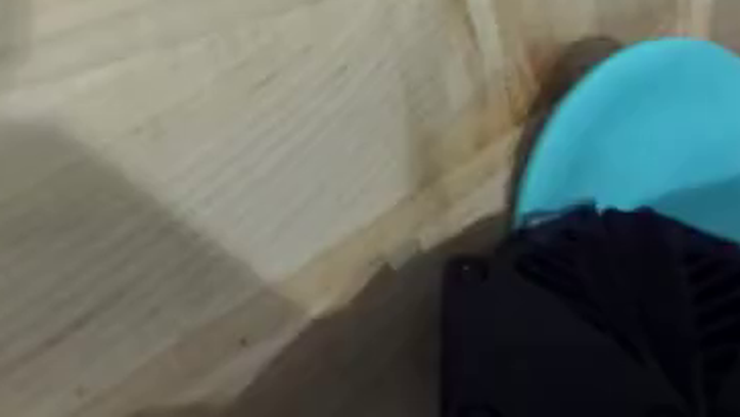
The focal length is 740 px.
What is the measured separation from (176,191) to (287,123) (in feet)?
0.082

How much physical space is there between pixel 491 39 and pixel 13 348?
0.407 feet

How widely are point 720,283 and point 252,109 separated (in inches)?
4.17

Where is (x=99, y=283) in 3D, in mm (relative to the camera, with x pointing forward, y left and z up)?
(113, 40, -11)

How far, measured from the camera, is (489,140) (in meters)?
0.184

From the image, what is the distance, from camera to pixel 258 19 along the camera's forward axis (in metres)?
0.129

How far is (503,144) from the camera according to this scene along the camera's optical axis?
0.607 ft

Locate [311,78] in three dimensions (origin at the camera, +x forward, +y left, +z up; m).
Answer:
(0.139, 0.011, 0.024)

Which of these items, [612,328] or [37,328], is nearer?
[37,328]

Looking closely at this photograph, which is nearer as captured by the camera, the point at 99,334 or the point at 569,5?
the point at 99,334

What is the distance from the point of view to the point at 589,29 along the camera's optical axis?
8.51 inches

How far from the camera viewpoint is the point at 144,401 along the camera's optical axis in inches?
4.75

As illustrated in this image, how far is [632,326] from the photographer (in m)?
0.148

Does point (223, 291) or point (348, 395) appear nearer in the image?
point (223, 291)

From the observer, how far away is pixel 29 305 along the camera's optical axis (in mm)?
106

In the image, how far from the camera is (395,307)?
0.535 ft

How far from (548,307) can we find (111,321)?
8.4cm

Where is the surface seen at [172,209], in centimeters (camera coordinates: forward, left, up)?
(12.1, 3.1, 0.0)

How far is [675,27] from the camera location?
26.6cm

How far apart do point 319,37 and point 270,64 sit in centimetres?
1.3

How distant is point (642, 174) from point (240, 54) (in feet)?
0.392

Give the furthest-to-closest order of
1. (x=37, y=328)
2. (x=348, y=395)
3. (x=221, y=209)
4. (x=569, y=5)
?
(x=569, y=5)
(x=348, y=395)
(x=221, y=209)
(x=37, y=328)

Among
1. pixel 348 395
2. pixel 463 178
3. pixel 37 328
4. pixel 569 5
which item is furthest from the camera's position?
pixel 569 5
